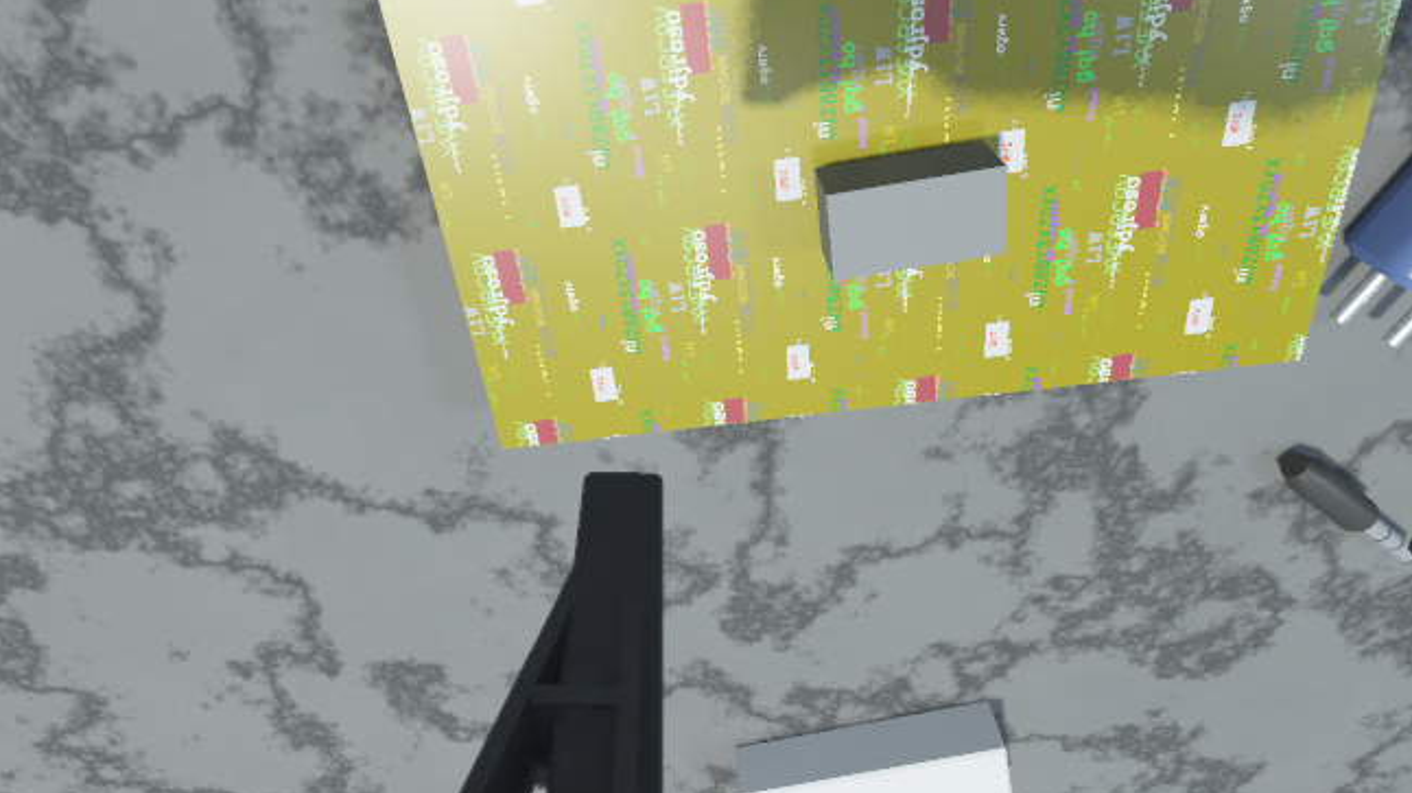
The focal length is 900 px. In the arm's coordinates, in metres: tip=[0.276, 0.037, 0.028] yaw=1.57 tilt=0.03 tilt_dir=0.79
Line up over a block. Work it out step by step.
Block: at (912, 210)
Spot straight below the gripper: (839, 144)
Error right in the picture ≈ 0.014 m
Error up in the picture ≈ -0.009 m
Picture right, in the arm's axes = (cos(yaw), sin(yaw)) = (cos(1.57), sin(1.57)) = (0.001, 1.000)
Picture up, in the arm's axes = (-sin(yaw), cos(yaw)) = (-1.000, 0.001)
Move = error right · picture right + error up · picture up = 0.014 · (0.001, 1.000) + (-0.009) · (-1.000, 0.001) = (0.009, 0.014) m
Goal = tip + move = (0.276, 0.037) + (0.009, 0.014) = (0.285, 0.051) m
Distance to move = √(0.009² + 0.014²) = 0.017 m
Lined up before the move (within 0.02 m)? 0.017 < 0.02, so yes
